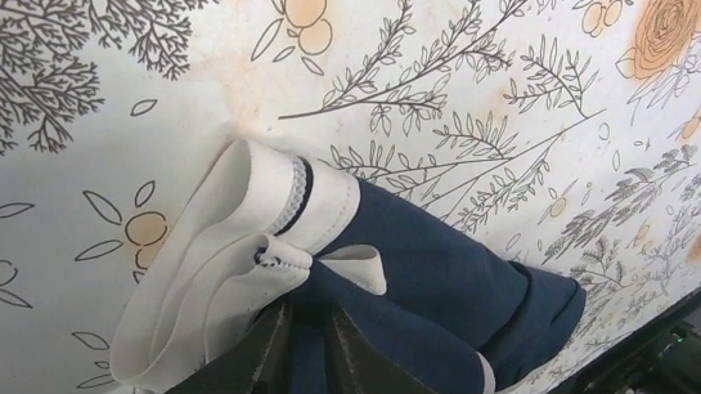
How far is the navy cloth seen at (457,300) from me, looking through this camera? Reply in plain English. That's 18cm.
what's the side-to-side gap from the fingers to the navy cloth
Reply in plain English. 5cm right.
